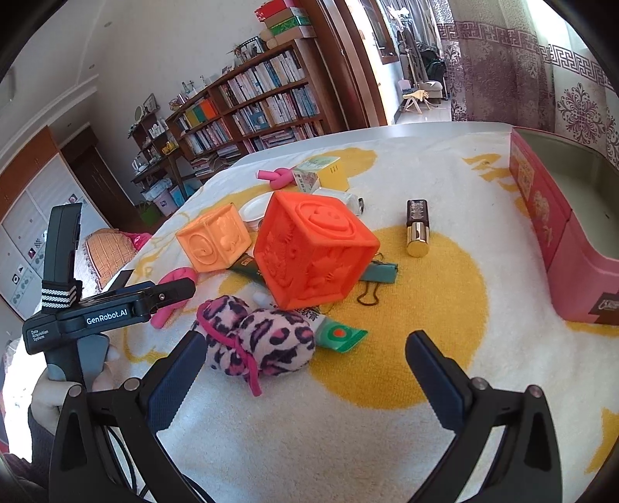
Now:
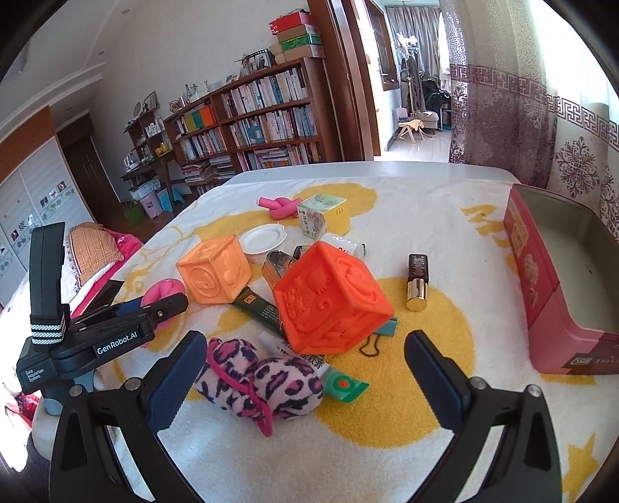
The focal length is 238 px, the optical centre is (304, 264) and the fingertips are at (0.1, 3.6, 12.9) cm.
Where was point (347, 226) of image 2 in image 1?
[345, 185]
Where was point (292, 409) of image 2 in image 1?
[281, 363]
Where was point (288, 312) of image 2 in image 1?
[269, 269]
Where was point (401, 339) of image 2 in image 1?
[403, 287]
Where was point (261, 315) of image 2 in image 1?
[257, 276]
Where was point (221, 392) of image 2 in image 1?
[209, 349]
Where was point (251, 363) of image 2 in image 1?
[239, 316]
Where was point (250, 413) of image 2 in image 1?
[238, 369]
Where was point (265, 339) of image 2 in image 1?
[259, 298]
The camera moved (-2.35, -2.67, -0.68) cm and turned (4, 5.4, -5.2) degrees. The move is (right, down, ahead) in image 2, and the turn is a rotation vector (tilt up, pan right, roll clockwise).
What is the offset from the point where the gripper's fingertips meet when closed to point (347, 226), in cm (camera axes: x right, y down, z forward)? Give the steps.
In image 1: (345, 185)
Lens distortion: too large to triangulate
Estimated depth ~ 29.9 cm
Right of the camera = (x - centre x) * depth / focal length = (347 - 304) * 29.9 / 238 = 5.4 cm
Down from the camera = (y - centre y) * depth / focal length = (226 - 264) * 29.9 / 238 = -4.8 cm
Offset = (right, down, depth) - fingertips = (5.4, -4.8, 29.9) - (0.1, 3.6, 12.9) = (5.3, -8.4, 17.0) cm
Between the fingers? no
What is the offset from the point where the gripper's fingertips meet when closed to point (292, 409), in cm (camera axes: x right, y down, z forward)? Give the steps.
In image 1: (281, 363)
Lens distortion: significant, but it mostly cancels in the depth
Corrected for the turn = (281, 363) rotated by (-4, -5.4, 5.2) degrees = (247, 381)
Disparity in x = 247 - 292 = -45 px
Pixels from centre = 247 - 304 = -57 px
Depth = (focal length * move right - pixels from centre * move ahead) / disparity = (238 * (-2.35) - (-57) * (-0.68)) / (-45) = (-559.3 - 38.76) / (-45) = -598.06 / (-45) = 13.3 cm
Right of the camera ~ -0.8 cm
Down from the camera ~ 9.4 cm
Offset = (right, down, depth) - fingertips = (-0.8, 9.4, 13.3) - (0.1, 3.6, 12.9) = (-0.9, 5.8, 0.4) cm
Between the fingers? no
